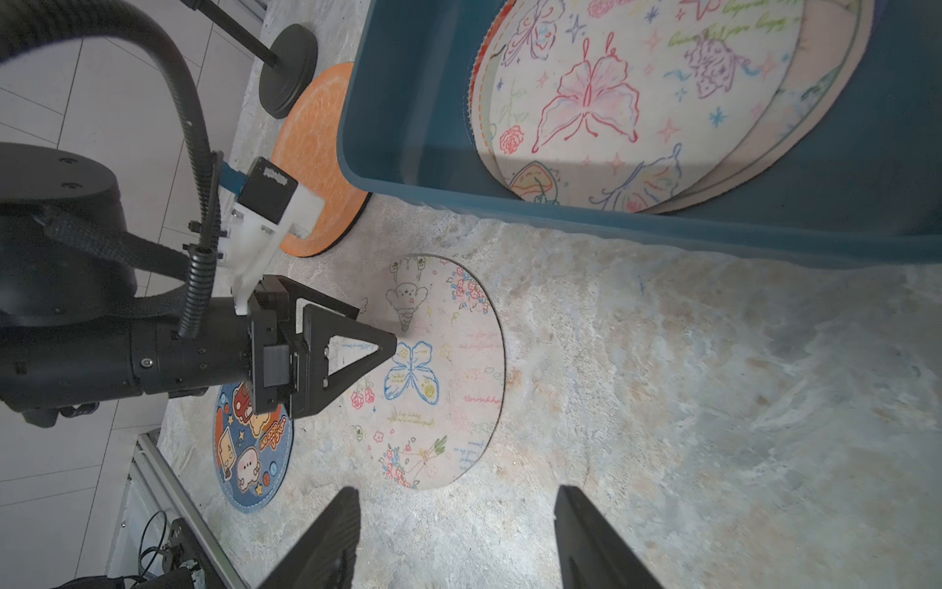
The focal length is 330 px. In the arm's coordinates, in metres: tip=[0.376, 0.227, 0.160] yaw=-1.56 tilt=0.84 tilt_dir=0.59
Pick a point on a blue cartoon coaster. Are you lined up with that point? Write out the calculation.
Blue cartoon coaster: at (253, 438)
Spot straight below the gripper: (576, 435)
Offset right in the image: about -0.389 m
Offset up in the image: about -0.031 m
Image right, in the arm's axes = (cos(yaw), sin(yaw)) = (cos(-1.56), sin(-1.56)) = (0.011, -1.000)
Image up, in the arm's axes = (-sin(yaw), cos(yaw)) = (1.000, 0.011)
Move = offset right * image right + offset up * image up = -0.389 * (0.011, -1.000) + (-0.031) * (1.000, 0.011) = (-0.035, 0.389) m
Target = tip + move = (0.376, 0.227) + (-0.035, 0.389) = (0.341, 0.616) m
Length of the move = sqrt((-0.035)^2 + 0.389^2) = 0.391 m
Lined up (within 0.02 m)? 0.391 >= 0.02, so no
